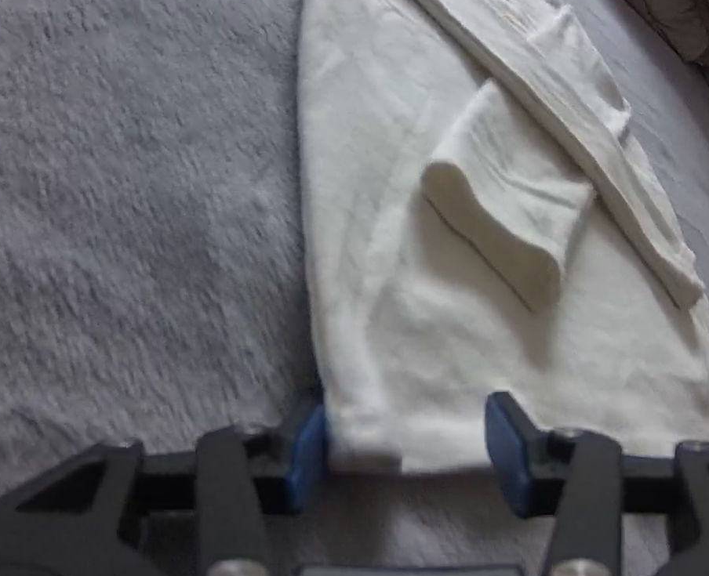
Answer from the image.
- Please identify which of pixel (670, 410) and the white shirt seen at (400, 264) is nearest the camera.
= white shirt seen at (400, 264)
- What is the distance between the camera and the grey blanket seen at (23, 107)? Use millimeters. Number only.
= 140
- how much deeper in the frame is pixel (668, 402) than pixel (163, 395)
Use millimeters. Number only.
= 144
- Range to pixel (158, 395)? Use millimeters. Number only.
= 133
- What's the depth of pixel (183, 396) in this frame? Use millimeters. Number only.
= 137
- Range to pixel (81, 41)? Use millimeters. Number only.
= 163
